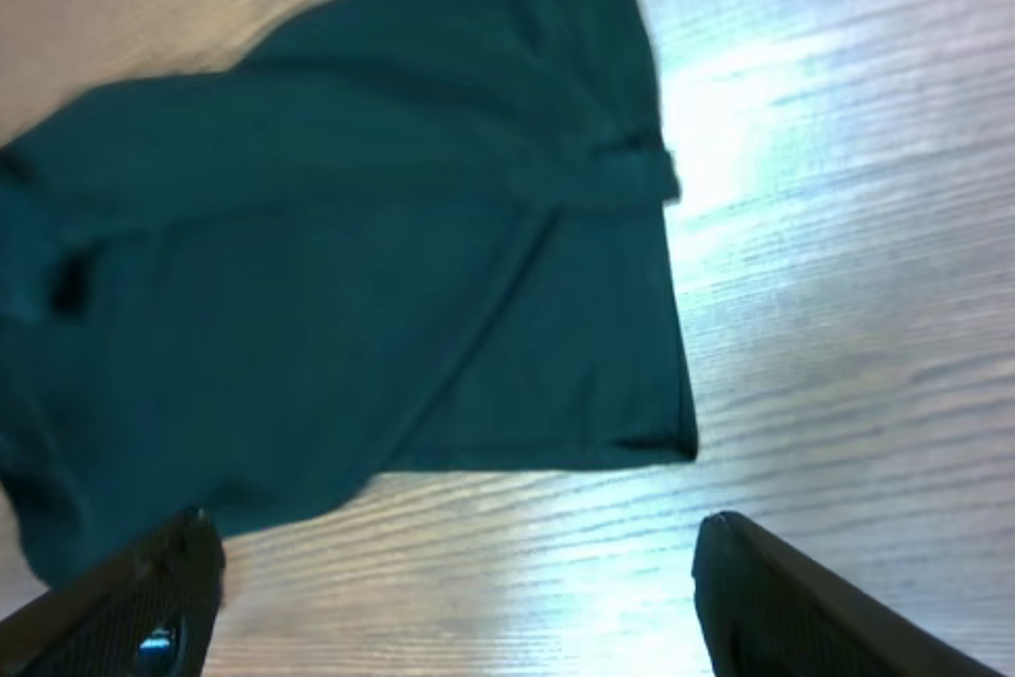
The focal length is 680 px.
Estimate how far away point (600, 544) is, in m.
0.363
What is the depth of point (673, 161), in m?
0.334
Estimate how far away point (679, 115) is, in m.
0.333
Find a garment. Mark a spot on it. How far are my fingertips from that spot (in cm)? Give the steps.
Where the fingertips would meet: pixel (454, 547), depth ≈ 9.5 cm
Garment: pixel (291, 278), depth ≈ 42.2 cm
Ahead = object depth - fingertip depth = 42.2 - 9.5 = 32.7 cm
Right of the fingertips ≈ -10.2 cm
Down from the fingertips ≈ -4.7 cm
Distance = √(ahead² + right² + down²) = √(32.7² + (-10.2)² + (-4.7)²) = 34.6 cm
